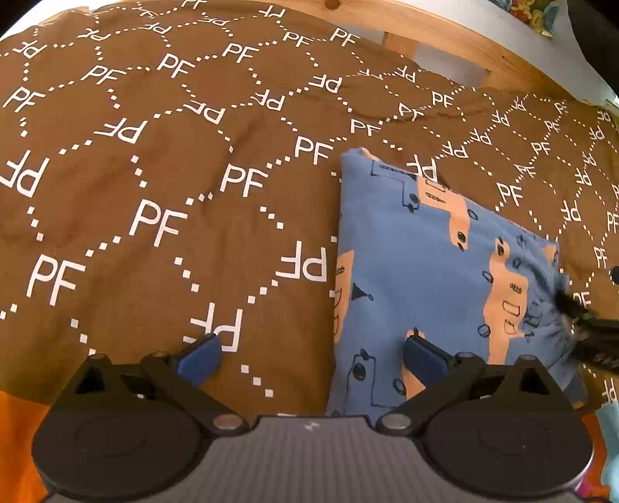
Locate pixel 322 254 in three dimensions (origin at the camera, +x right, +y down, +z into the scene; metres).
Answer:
(0.006, -0.010, 0.192)

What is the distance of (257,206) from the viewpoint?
7.59 inches

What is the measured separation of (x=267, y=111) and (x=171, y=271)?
6.72 inches

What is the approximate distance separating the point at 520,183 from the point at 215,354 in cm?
31.5

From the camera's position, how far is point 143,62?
0.17m

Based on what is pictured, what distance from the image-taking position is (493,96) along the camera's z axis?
0.996 ft

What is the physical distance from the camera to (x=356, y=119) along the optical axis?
0.854ft

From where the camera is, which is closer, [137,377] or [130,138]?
[137,377]

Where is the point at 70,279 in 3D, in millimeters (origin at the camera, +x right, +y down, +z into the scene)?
(-127, 5, 112)

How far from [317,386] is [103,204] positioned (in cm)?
16.1

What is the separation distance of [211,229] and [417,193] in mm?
137

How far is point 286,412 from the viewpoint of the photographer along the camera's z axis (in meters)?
0.14

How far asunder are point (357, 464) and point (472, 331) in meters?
0.14

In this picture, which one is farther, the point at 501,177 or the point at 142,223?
the point at 501,177

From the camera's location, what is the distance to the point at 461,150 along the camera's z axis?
0.26 metres

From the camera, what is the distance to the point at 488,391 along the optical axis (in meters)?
0.08

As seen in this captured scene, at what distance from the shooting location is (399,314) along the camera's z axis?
148 millimetres

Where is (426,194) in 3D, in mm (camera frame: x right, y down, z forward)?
(79, -52, 185)

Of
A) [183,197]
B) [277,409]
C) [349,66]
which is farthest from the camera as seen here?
[349,66]

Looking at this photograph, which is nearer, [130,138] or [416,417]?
[416,417]

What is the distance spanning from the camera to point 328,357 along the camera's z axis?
16.0 centimetres

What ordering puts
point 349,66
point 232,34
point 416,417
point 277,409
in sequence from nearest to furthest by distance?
point 416,417 < point 277,409 < point 232,34 < point 349,66

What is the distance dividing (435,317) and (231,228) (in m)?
0.14
